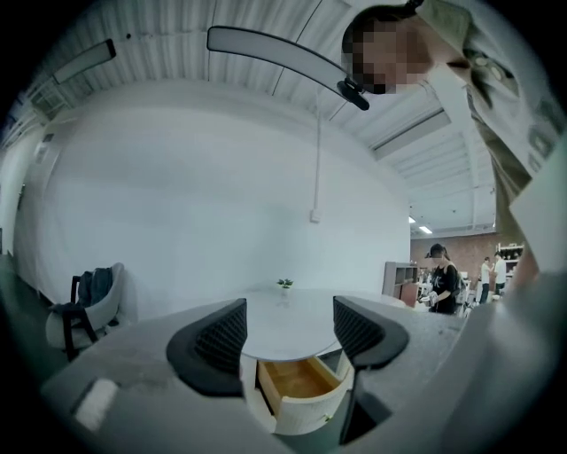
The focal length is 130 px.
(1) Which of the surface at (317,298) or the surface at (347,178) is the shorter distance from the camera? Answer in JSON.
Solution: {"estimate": "surface at (317,298)"}
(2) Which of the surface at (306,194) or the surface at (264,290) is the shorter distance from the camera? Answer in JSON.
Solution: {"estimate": "surface at (264,290)"}
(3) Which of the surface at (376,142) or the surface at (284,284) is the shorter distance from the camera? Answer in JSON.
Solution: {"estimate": "surface at (284,284)"}
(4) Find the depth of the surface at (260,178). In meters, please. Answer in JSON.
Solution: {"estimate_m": 0.928}
